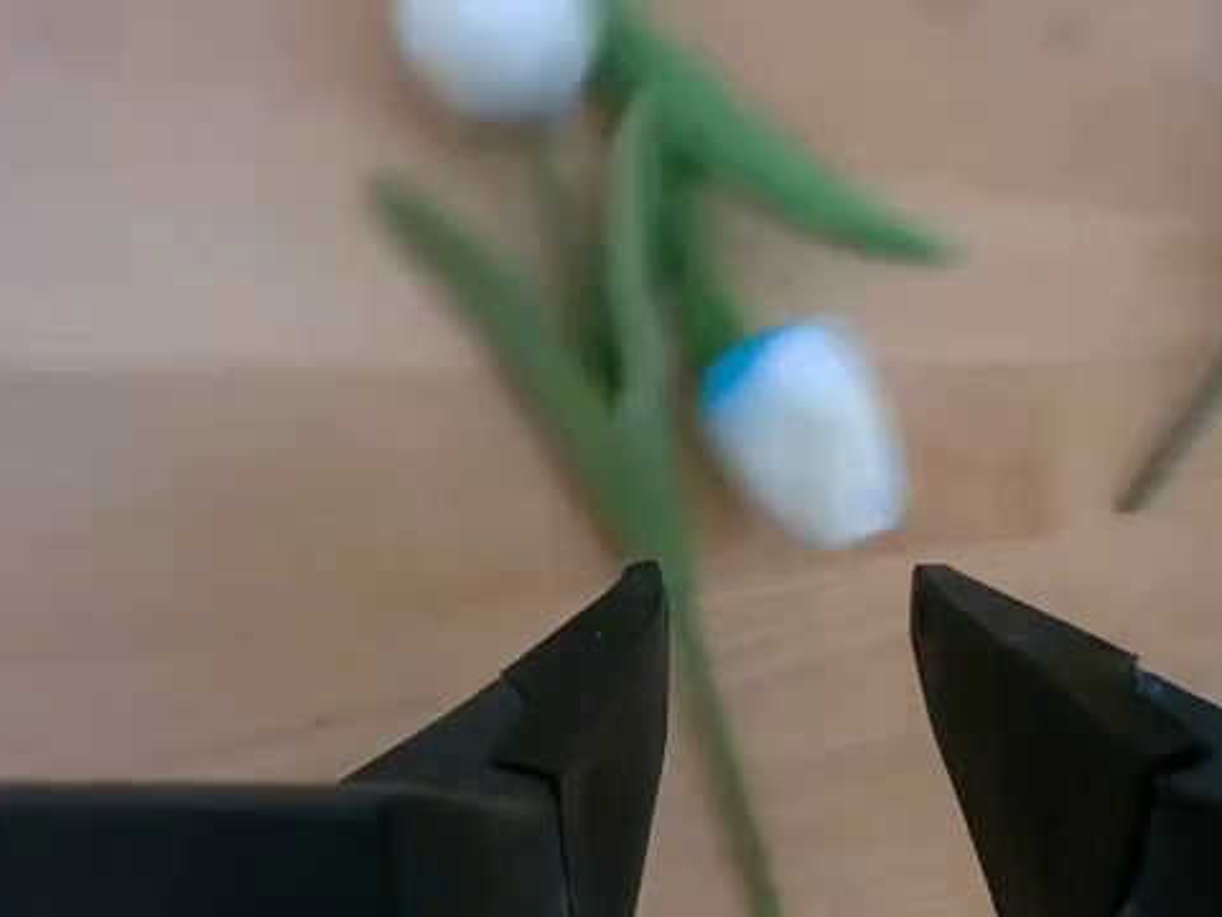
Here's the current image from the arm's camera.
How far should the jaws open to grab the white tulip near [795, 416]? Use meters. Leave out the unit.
0.035

